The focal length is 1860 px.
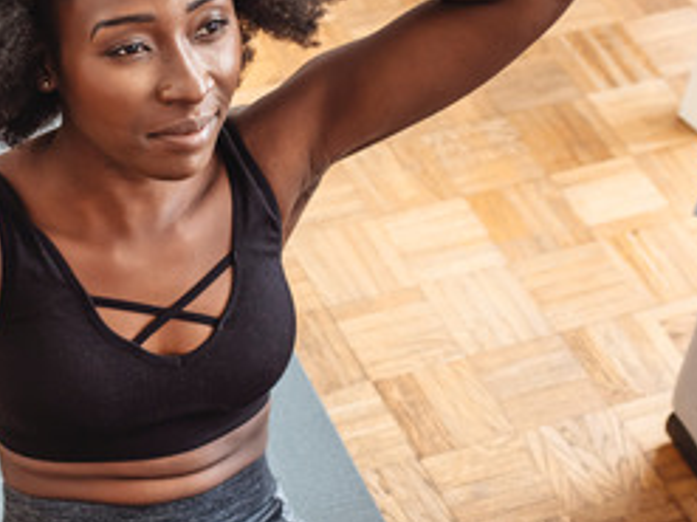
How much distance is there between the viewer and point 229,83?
137cm

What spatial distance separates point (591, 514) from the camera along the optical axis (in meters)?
2.12

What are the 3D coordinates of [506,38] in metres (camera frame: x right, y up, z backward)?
(0.12, 0.18, -1.52)

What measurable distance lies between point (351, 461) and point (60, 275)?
0.77 m

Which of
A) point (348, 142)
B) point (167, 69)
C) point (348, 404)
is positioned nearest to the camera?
point (167, 69)

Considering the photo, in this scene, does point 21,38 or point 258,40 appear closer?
point 21,38

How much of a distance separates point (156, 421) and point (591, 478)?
816mm

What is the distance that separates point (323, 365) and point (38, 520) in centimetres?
76

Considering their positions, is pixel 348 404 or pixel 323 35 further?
pixel 323 35

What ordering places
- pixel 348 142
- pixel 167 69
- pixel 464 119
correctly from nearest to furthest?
pixel 167 69, pixel 348 142, pixel 464 119

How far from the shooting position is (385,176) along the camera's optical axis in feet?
8.20

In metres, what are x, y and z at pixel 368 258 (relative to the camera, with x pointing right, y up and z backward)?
(0.02, 0.00, -2.38)

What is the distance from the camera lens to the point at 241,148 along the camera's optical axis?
1516 mm

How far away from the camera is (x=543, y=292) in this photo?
2.38m

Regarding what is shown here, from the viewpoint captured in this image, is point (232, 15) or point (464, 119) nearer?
point (232, 15)

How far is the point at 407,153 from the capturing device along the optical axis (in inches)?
99.9

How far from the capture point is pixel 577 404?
2244mm

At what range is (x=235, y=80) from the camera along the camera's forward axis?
1.40 metres

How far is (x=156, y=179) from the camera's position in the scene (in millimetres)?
1411

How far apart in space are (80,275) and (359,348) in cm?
86

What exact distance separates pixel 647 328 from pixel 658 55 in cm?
56

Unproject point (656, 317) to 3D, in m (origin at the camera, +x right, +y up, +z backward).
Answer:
(0.38, -0.07, -2.37)

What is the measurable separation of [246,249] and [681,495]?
852 mm
